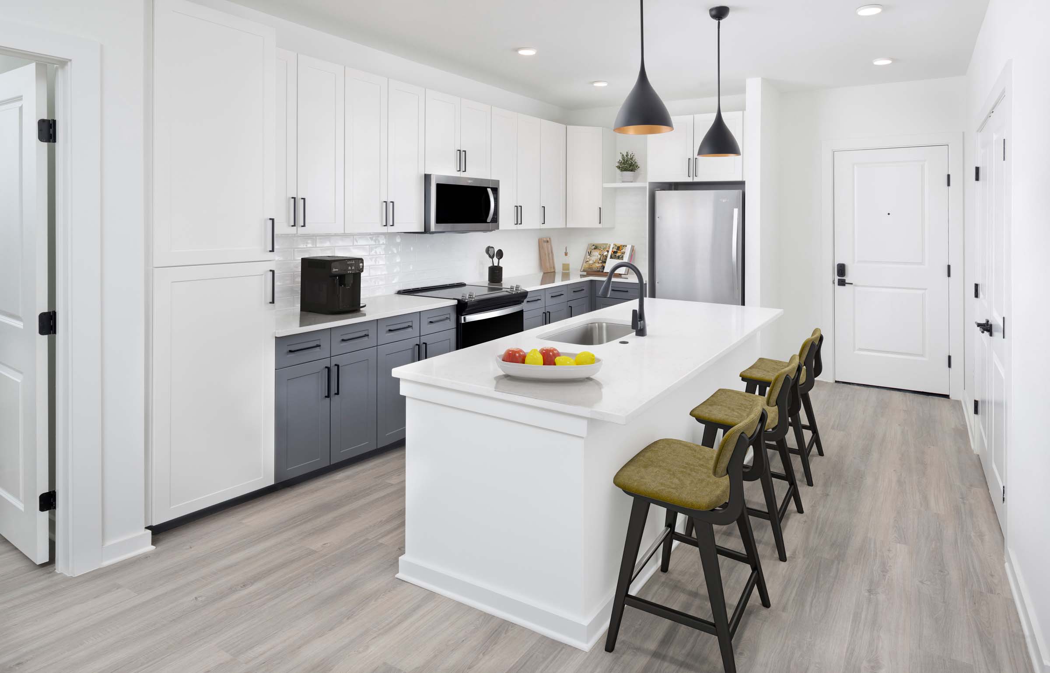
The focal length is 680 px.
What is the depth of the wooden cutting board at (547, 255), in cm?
685.5
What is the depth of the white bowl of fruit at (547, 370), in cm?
245.3
